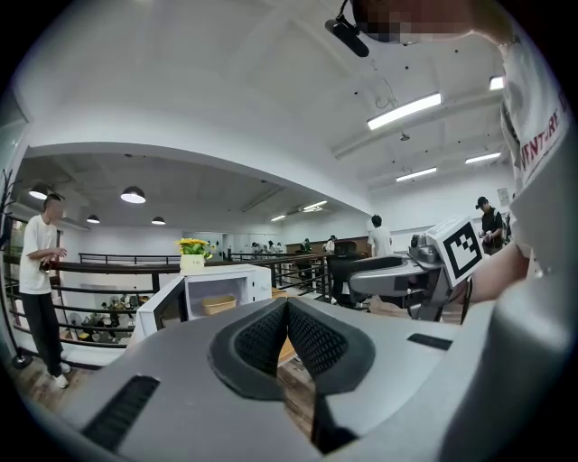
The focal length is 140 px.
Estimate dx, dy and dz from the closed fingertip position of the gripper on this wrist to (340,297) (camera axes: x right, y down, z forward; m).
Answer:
(0.674, 0.828, 1.512)

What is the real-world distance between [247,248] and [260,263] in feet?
13.40

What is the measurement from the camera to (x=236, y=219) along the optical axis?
5360 millimetres

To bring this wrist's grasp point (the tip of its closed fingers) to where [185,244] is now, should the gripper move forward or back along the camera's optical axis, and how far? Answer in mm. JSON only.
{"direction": "forward", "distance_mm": 500}

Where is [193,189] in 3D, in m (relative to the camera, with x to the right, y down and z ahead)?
(-2.878, -1.256, 3.544)

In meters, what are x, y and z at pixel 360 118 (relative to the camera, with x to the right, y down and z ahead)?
(1.450, -2.265, 2.105)

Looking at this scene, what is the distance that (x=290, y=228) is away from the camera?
5.85 meters

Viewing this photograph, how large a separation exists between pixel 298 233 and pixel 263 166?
14.164ft

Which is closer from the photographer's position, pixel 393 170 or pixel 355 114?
pixel 355 114

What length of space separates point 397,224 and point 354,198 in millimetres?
2205

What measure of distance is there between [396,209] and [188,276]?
573.4 centimetres

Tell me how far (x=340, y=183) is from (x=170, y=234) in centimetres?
561.7

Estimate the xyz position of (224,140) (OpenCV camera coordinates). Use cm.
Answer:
(-78.2, -109.6, 138.7)

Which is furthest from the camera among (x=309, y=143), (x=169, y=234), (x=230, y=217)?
(x=230, y=217)

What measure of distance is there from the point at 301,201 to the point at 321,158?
2638mm

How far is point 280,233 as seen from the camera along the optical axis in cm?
589.3

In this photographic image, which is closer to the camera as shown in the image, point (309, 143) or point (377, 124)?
point (377, 124)

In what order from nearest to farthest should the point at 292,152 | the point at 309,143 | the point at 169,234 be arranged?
the point at 292,152, the point at 309,143, the point at 169,234

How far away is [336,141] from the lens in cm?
281.6

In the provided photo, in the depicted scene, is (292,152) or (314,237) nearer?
(292,152)

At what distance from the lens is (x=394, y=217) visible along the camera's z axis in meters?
4.21

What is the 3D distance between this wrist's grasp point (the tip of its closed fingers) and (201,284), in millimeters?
701

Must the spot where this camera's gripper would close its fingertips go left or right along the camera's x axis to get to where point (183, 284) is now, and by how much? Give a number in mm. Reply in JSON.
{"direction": "left", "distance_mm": 409}

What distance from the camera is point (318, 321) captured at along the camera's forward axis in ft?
0.23

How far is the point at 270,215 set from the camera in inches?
234.40

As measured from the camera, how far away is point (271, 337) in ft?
0.26

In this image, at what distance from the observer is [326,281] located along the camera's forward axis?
8.796 feet
